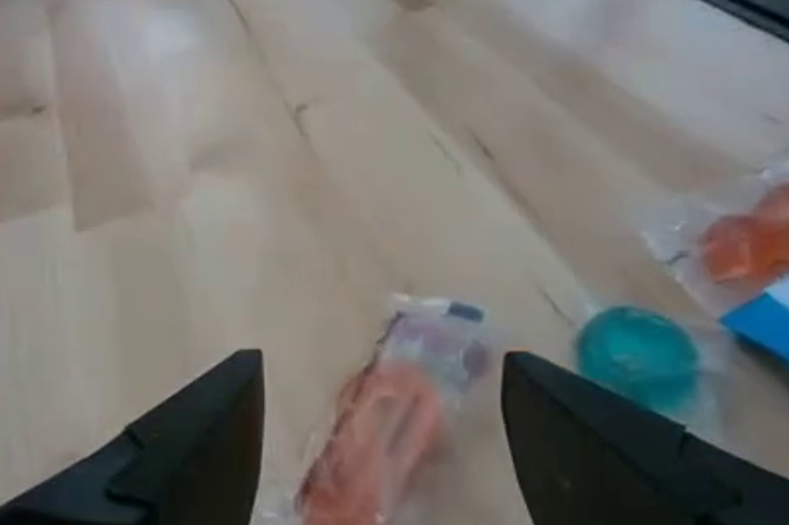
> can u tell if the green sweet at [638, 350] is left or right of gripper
Right
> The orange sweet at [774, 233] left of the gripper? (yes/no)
No
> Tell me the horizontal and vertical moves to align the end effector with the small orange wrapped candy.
Left by 0 millimeters, down by 35 millimeters
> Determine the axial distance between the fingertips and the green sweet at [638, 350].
36 millimeters
